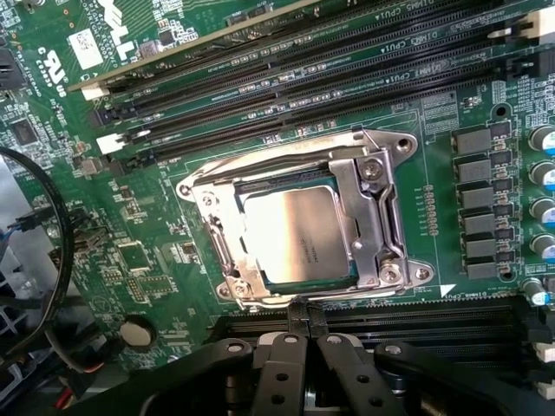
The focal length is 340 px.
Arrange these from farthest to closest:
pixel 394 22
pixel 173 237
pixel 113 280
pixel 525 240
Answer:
pixel 113 280 → pixel 173 237 → pixel 525 240 → pixel 394 22

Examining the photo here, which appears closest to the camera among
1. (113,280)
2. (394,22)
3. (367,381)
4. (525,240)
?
(367,381)

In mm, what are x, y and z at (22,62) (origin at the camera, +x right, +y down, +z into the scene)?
(-113, -66, 150)

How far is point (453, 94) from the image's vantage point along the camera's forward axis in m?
0.12

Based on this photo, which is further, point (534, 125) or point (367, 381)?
point (534, 125)

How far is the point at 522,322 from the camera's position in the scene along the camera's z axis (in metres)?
0.13

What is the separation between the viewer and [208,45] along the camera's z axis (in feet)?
0.36

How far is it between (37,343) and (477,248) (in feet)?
0.86

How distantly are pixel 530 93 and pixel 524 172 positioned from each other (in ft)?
0.09

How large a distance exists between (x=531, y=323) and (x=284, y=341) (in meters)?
0.10

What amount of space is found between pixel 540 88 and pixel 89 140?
180 millimetres

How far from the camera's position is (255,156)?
0.460 ft

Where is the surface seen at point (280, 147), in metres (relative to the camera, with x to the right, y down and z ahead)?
(0.001, -0.026, 0.136)

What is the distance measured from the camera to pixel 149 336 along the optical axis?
19.8 centimetres

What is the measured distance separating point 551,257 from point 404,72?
8.5 centimetres

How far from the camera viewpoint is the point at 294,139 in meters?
0.13

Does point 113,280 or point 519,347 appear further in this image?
point 113,280

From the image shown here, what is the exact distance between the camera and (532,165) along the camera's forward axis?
120mm

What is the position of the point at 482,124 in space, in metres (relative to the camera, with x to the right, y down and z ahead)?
(0.072, -0.030, 0.118)

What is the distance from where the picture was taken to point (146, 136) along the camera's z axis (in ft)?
0.47

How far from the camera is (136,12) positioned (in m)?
0.13

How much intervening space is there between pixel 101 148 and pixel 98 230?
2.22 inches

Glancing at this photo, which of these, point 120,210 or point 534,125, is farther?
point 120,210
